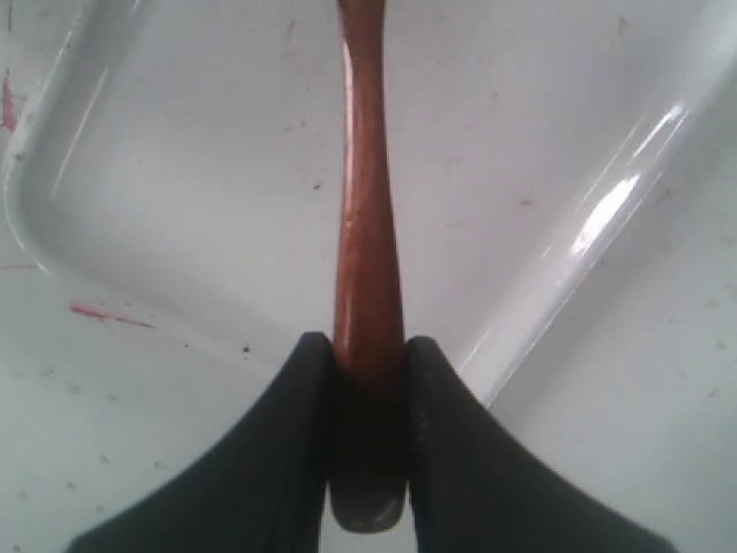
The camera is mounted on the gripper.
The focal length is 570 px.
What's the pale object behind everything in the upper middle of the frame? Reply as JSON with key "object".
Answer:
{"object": "white tray"}
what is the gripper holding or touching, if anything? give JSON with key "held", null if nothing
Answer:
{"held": "reddish-brown spoon-like utensil"}
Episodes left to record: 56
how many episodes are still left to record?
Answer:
There are 56 episodes left to record.
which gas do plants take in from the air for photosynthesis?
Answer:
Plants take in carbon dioxide for photosynthesis.
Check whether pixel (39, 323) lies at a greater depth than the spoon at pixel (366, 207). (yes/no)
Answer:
Yes
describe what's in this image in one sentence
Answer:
Dark gripper fingers are around a shiny reddish-brown spoon-like utensil, above a white tray on a pale surface with dark specks and red marks.
